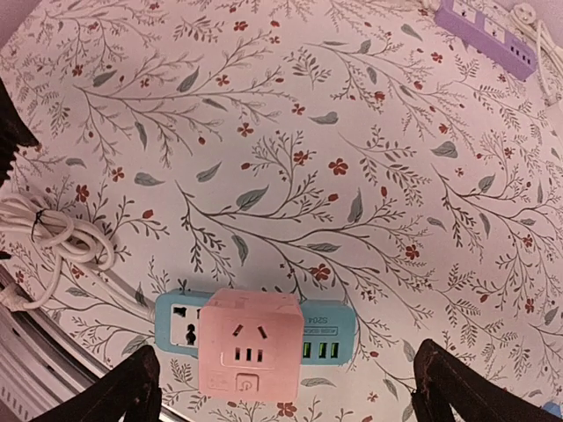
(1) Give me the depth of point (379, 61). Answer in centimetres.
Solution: Approximately 29.3 centimetres.
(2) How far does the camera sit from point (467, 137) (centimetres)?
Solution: 28.1 centimetres or so.
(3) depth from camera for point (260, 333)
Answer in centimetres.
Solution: Its depth is about 15.6 centimetres.
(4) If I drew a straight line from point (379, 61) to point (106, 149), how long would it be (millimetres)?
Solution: I'd say 305 millimetres.
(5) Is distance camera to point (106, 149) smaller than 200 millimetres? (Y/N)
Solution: N.
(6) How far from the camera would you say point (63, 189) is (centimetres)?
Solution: The depth is 25.7 centimetres.
